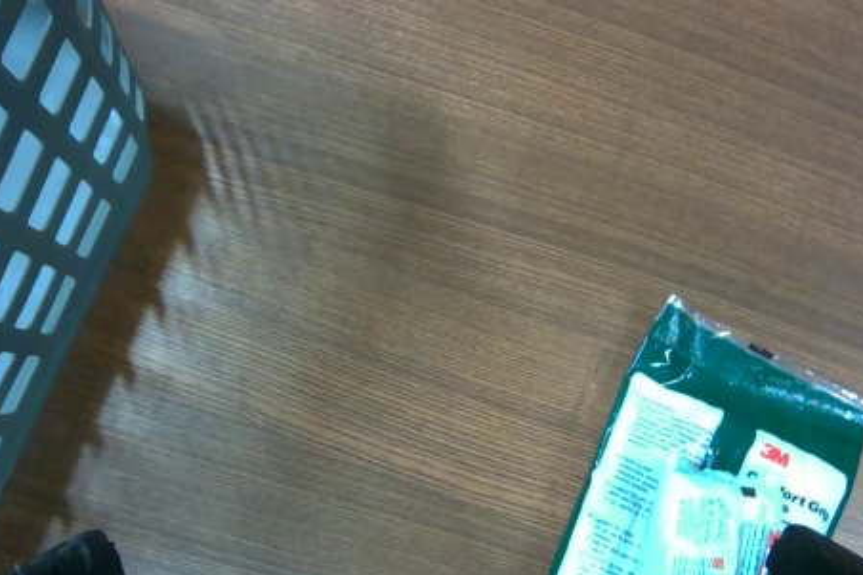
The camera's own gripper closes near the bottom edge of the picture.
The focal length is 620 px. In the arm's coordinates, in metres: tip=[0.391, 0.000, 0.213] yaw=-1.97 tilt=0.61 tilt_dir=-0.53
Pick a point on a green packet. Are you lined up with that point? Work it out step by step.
Green packet: at (718, 411)
Spot straight below the gripper: (403, 474)
Offset right in the picture ≈ 0.164 m
Offset up in the picture ≈ 0.032 m
Picture right, in the arm's axes = (cos(yaw), sin(yaw)) = (cos(-1.97), sin(-1.97)) = (-0.389, -0.921)
Picture up, in the arm's axes = (-sin(yaw), cos(yaw)) = (0.921, -0.389)
Move = offset right × picture right + offset up × picture up = 0.164 × (-0.389, -0.921) + 0.032 × (0.921, -0.389) = (-0.034, -0.163) m
New position = tip + move = (0.391, 0.000) + (-0.034, -0.163) = (0.357, -0.163) m
Length of the move = √((-0.034)² + (-0.163)²) = 0.167 m
Lined up (within 0.02 m)? 0.167 ≥ 0.02, so no
